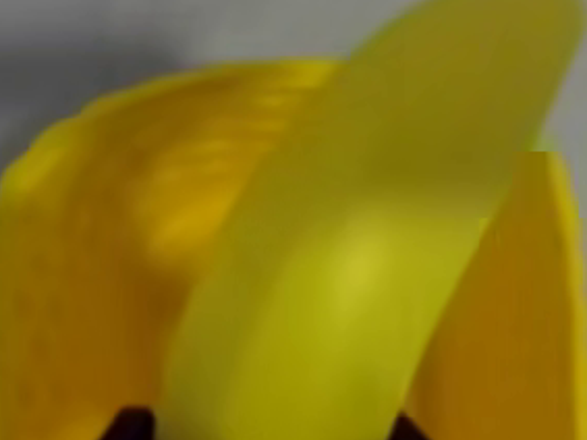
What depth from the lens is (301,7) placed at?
1.239ft

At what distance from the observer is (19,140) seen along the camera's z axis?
1.194 feet

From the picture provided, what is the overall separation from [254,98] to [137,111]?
0.123ft

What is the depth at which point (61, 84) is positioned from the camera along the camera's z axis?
1.213 ft

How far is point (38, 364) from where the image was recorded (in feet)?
0.846

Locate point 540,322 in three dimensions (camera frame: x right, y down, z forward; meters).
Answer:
(0.080, 0.032, 0.251)

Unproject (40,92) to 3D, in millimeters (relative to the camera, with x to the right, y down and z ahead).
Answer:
(-120, -62, 369)

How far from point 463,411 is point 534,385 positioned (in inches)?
1.74

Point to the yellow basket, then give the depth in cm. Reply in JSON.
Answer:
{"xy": [59, 301], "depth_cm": 26.8}

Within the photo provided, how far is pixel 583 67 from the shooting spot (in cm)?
37.8

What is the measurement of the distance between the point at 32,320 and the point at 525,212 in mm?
168

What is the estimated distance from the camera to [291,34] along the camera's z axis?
375 millimetres

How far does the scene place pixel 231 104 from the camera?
0.852 feet

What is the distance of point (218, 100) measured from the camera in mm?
255
